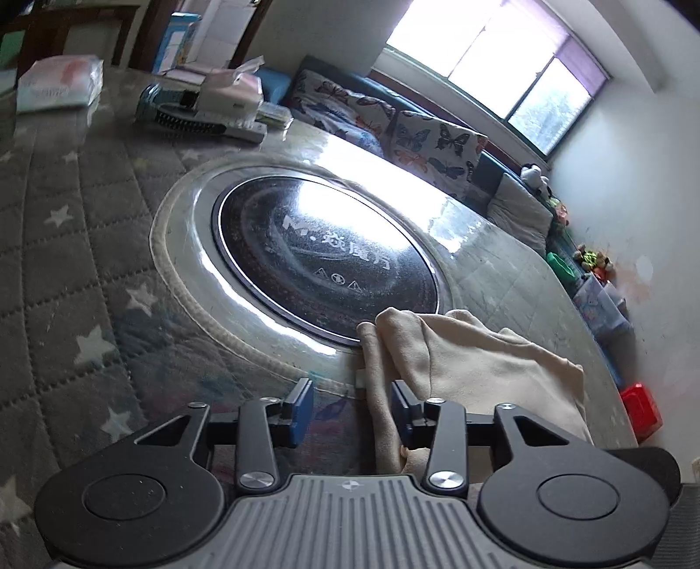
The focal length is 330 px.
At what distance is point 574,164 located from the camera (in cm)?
242.9

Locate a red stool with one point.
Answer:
(641,411)

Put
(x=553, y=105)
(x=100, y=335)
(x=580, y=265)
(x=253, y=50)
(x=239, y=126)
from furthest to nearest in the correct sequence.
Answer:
(x=553, y=105)
(x=580, y=265)
(x=253, y=50)
(x=239, y=126)
(x=100, y=335)

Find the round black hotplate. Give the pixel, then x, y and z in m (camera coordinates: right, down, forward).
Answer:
(324, 258), at (-0.024, -0.044, 0.284)

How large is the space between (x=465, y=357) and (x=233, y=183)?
0.27 metres

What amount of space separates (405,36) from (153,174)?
2874 mm

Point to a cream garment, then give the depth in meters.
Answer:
[477, 368], 0.243 meters

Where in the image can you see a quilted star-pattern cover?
(65, 245)

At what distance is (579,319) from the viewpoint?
60.3cm

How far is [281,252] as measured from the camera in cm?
26.1

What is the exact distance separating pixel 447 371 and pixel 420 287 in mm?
124

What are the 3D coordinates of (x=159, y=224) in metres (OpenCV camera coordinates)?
(-0.144, -0.063, 0.209)

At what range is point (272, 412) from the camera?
102 millimetres

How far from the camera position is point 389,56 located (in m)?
2.05

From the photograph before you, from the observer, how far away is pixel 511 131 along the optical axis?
8.198ft

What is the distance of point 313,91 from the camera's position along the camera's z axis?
61.05 inches

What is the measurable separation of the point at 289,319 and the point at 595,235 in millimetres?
2885

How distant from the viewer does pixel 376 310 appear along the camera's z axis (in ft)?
0.88

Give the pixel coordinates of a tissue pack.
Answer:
(57, 83)

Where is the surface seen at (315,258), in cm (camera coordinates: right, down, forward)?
(-3.1, -4.3, 27.7)

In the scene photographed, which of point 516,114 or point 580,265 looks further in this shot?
point 516,114

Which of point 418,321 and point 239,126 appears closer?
point 418,321
